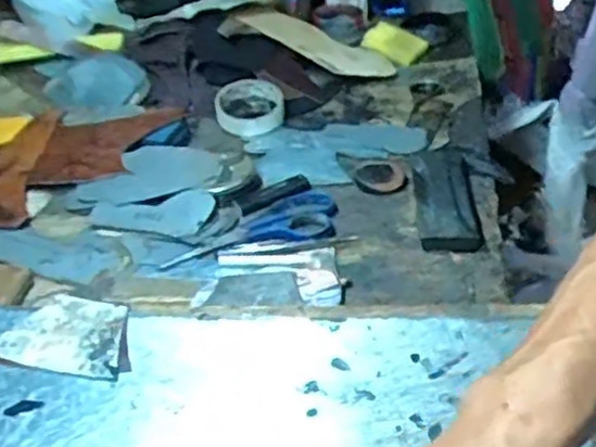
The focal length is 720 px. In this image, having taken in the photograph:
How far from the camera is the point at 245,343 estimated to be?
55.0cm

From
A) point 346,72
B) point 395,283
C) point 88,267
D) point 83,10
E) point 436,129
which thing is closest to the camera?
point 395,283

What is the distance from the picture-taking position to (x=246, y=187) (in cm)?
74.4

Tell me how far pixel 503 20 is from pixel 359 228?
20.01 inches

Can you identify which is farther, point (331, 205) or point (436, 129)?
point (436, 129)

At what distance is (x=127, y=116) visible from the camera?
0.887 meters

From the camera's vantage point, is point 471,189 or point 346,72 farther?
point 346,72

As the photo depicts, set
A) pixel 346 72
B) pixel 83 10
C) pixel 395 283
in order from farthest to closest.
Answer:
pixel 83 10, pixel 346 72, pixel 395 283

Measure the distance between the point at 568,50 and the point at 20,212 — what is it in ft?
7.111

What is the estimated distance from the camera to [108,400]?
1.706ft

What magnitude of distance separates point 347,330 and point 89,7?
783 millimetres

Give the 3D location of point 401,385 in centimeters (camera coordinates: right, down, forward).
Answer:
(7.0, 11.1, 49.3)

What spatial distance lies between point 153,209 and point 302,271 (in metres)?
0.189

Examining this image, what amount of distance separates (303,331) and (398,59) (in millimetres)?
593

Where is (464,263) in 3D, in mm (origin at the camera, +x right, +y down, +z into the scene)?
(145, 35, 630)

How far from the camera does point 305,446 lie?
0.468 metres

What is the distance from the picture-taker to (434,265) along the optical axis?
0.634 meters

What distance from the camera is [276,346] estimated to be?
541 millimetres

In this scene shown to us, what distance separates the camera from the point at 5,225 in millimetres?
750

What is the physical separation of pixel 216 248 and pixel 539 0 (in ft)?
2.213

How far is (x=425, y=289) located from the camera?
610 millimetres

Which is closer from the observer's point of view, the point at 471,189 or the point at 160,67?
the point at 471,189

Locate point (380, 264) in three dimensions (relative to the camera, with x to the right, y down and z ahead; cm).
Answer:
(7.4, 3.6, 64.4)
